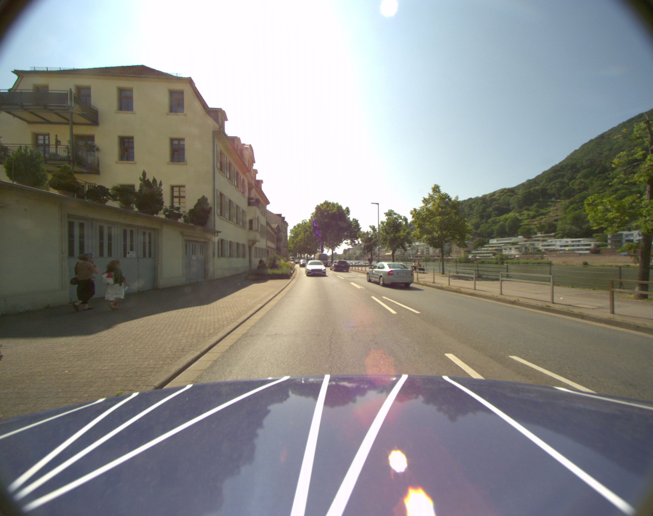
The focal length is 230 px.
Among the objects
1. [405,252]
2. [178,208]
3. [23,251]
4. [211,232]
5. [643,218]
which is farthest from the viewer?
[405,252]

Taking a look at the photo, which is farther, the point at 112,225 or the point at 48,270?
the point at 112,225

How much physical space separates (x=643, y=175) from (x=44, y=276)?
64.0 feet

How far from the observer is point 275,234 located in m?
54.9

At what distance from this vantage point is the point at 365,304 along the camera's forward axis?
912 cm

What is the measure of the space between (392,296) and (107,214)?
1265 cm

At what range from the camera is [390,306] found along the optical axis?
8648mm

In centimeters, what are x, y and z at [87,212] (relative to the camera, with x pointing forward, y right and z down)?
(857, -900, -180)

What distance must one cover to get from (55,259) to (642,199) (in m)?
19.8

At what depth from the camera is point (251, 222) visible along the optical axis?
1136 inches

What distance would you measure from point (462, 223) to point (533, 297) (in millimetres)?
9122

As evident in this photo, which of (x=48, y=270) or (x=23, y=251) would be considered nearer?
(x=23, y=251)

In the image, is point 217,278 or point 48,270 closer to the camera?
point 48,270

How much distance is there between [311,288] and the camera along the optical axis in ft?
42.9

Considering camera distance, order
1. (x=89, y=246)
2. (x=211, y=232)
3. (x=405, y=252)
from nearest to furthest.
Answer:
(x=89, y=246)
(x=211, y=232)
(x=405, y=252)

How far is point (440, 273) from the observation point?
22.4 m

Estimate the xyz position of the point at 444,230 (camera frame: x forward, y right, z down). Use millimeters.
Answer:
(18114, 9236, -2341)

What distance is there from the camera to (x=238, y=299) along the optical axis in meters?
9.42

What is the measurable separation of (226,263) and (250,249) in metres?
9.84

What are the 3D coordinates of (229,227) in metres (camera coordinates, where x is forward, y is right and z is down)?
(20.52, -8.80, -2.99)

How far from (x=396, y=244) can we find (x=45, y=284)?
94.5 feet

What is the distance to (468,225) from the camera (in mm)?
18159

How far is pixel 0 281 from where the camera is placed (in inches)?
253
